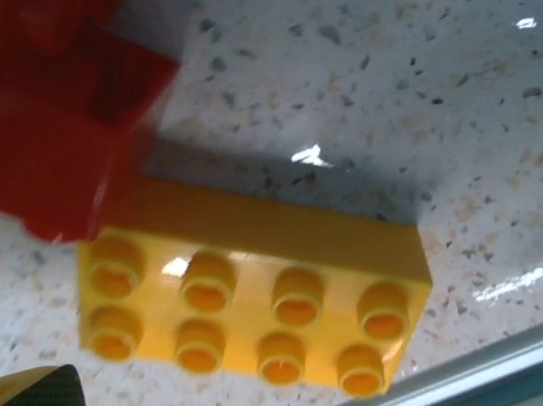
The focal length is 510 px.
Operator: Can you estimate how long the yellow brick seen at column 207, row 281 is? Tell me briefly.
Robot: Estimated 62 mm.
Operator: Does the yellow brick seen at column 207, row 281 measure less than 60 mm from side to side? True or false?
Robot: True
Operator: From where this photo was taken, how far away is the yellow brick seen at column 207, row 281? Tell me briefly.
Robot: 87 mm from the camera.
